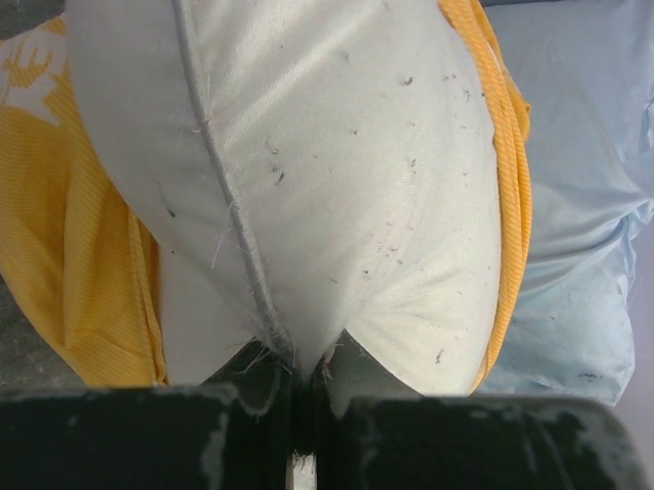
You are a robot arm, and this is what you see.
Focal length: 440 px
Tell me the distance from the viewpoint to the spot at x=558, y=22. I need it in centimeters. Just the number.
66.9
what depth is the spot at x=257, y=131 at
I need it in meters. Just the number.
0.108
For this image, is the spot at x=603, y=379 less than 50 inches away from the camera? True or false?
True
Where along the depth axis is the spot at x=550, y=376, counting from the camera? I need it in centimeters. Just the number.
69.5
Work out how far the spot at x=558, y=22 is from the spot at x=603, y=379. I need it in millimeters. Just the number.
542
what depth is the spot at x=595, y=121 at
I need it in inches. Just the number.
24.9
